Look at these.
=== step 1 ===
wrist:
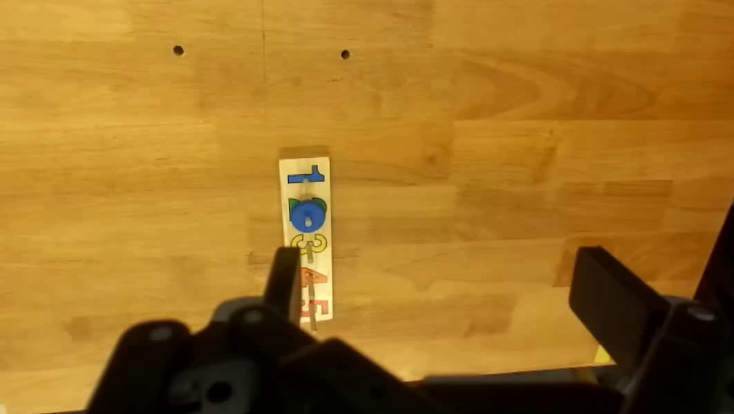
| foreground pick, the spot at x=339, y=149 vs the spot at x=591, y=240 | The spot at x=339, y=149. |
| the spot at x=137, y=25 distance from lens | 46 cm. |
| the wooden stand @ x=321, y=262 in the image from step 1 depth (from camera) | 60 cm. |
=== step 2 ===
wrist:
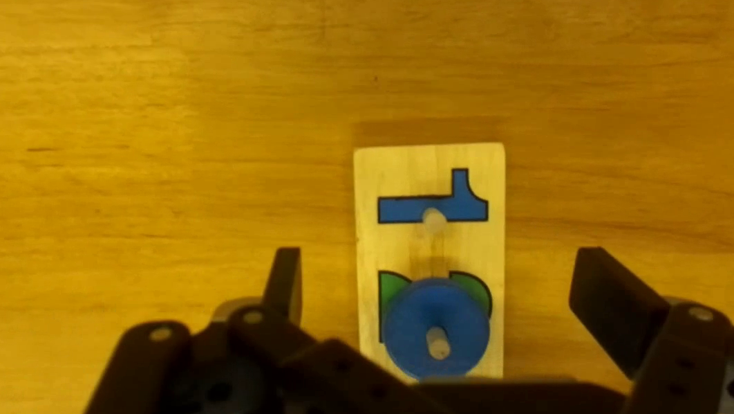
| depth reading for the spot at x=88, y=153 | 19 cm. |
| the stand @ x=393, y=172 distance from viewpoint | 19 cm. |
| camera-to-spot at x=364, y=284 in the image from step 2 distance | 20 cm. |
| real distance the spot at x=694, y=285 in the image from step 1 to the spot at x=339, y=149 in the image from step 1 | 54 cm. |
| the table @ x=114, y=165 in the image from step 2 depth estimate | 19 cm. |
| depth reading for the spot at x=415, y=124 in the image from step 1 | 55 cm. |
